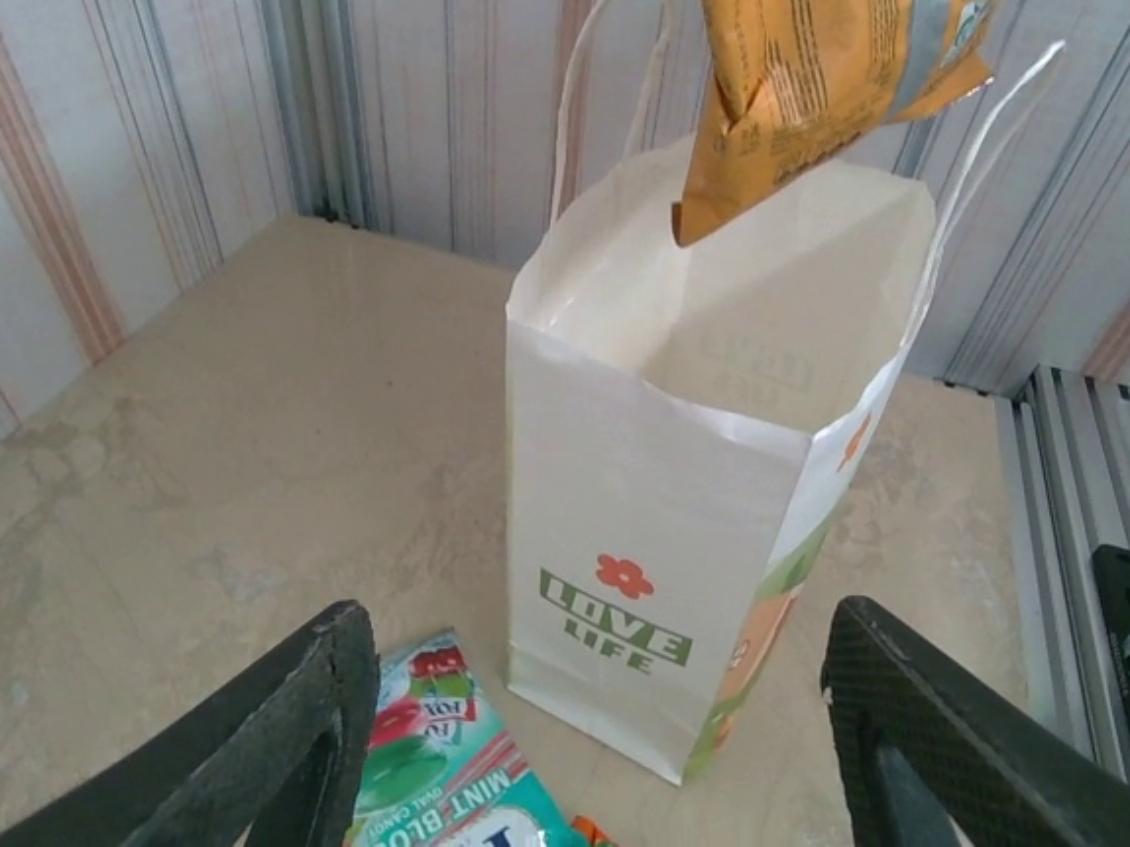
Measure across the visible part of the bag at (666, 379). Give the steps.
Real size ≈ 13.7 cm
Edge pixels: (508, 312), (858, 462)
Size in the image = sqrt((858 - 508)^2 + (462 - 312)^2) = 381 px
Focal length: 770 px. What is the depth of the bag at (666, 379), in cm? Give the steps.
Distance from the camera = focal length * real size / size in the image = 770 * 13.7 / 381 = 27.7 cm
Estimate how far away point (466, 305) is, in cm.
70.0
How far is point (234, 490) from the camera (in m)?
0.523
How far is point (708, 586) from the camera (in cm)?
30.4
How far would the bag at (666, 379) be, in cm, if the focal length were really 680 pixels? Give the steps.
Distance from the camera = focal length * real size / size in the image = 680 * 13.7 / 381 = 24.5 cm
